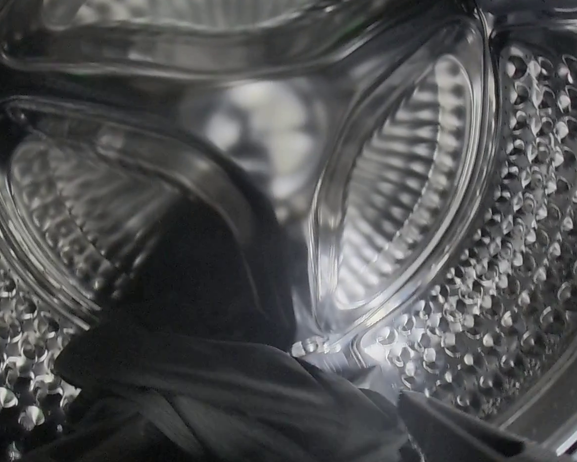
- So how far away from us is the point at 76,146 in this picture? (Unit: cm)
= 16.6
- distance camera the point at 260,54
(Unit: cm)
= 16.5
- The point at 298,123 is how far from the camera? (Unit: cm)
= 18.7
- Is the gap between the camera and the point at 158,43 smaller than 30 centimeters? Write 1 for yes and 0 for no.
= 1
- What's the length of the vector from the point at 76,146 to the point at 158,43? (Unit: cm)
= 10.2
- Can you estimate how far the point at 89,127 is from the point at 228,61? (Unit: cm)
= 11.5
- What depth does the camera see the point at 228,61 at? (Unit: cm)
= 16.2
